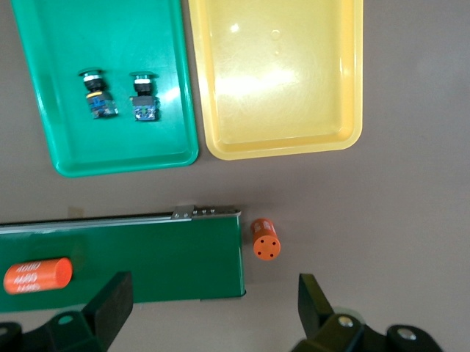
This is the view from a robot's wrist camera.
Q: How far must I translate sideways so my jaws align with the yellow tray at x=280, y=61 (millimeters)?
A: Taken left-right from the claw, the yellow tray at x=280, y=61 is located 86 mm right.
Q: In this picture, the orange cylinder at x=41, y=275 is left of the gripper or right?
A: To reach the orange cylinder at x=41, y=275, the hand has to go left.
Q: How far ahead along the tool axis is the yellow tray at x=280, y=61 from the TCP (millimeters)?
A: To be level with the yellow tray at x=280, y=61, the gripper must still advance 337 mm.
Q: How far ahead, along the approach direction, is the orange cylinder at x=41, y=275 from the gripper fingers (millimeters)?
A: Along where the gripper points, the separation between its tips and the orange cylinder at x=41, y=275 is 273 mm.
